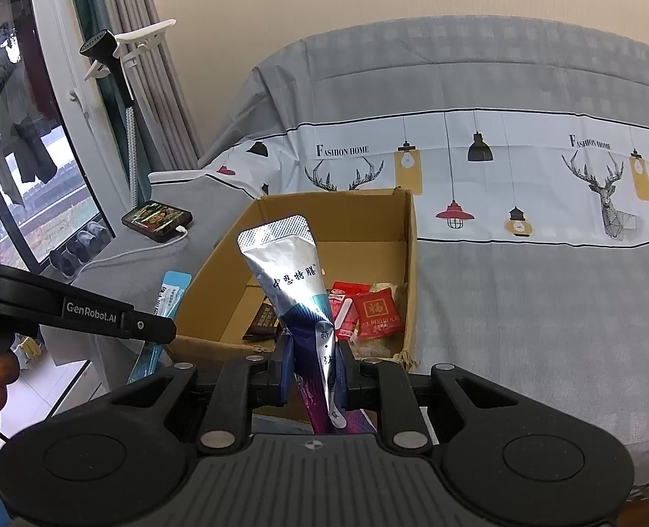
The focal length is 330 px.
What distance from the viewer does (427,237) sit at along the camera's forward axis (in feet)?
2.021

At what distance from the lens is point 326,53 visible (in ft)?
2.338

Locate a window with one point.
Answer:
(20, 150)

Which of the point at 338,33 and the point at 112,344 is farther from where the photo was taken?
the point at 338,33

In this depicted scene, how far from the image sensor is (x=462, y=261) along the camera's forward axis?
54.5 centimetres

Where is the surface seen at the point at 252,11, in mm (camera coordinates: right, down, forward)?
(-220, -800, 789)

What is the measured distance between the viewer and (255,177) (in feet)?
2.224

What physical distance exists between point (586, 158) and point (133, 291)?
2.998ft

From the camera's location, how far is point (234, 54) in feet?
2.973

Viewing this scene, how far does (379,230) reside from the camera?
0.582 metres

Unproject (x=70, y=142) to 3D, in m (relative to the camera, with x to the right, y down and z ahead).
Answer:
(-0.957, -0.468, 0.894)

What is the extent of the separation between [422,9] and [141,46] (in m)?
0.768

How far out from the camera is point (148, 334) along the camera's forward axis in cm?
18.9

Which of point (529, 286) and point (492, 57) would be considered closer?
point (529, 286)

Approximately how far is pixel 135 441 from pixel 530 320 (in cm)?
49.8

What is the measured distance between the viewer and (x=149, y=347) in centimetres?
20.2

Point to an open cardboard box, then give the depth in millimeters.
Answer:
(412, 254), 384 millimeters

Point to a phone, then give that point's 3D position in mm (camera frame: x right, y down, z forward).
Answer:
(157, 220), at (-289, -75, 513)

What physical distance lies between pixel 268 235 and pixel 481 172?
0.624 metres

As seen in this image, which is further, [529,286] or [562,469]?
[529,286]
